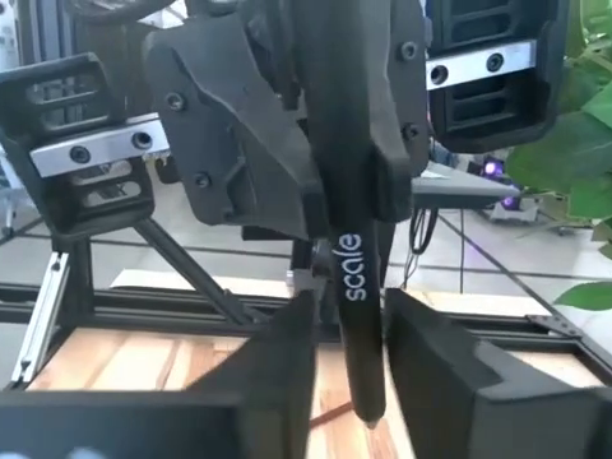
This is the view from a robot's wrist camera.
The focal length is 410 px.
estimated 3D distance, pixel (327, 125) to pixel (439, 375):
5.0 cm
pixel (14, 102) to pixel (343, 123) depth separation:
5.3 cm
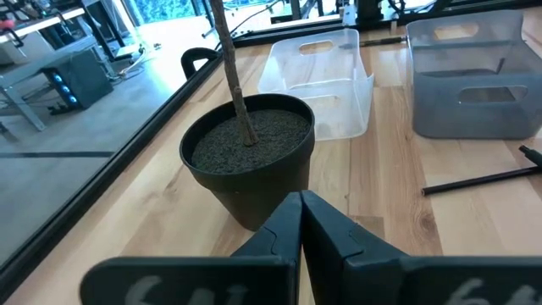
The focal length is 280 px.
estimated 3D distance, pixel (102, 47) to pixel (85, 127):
161.8 cm
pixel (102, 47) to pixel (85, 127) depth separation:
103.8 cm
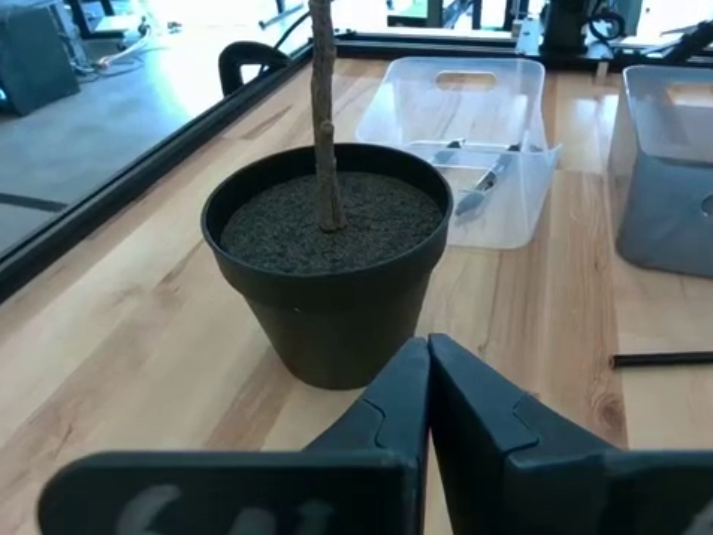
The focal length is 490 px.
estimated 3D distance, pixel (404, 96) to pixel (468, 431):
47.1 cm
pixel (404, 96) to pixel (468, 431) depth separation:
42.5 cm
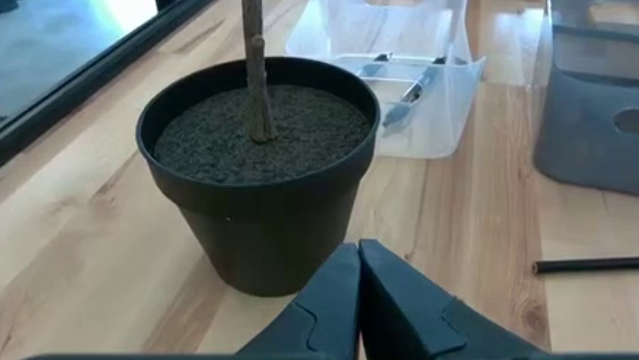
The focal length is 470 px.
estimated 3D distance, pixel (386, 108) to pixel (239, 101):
12.0 cm
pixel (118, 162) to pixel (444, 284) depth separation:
9.9 cm
